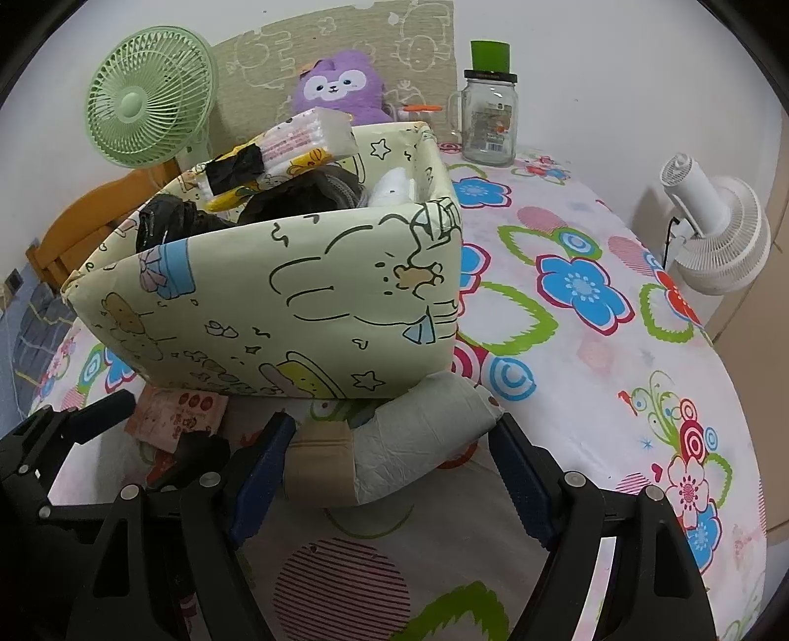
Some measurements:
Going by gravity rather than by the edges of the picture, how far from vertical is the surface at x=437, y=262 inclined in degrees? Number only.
1
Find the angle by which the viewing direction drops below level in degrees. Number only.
47
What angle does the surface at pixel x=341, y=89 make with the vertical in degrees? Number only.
45
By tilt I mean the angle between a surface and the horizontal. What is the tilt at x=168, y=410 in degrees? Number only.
1
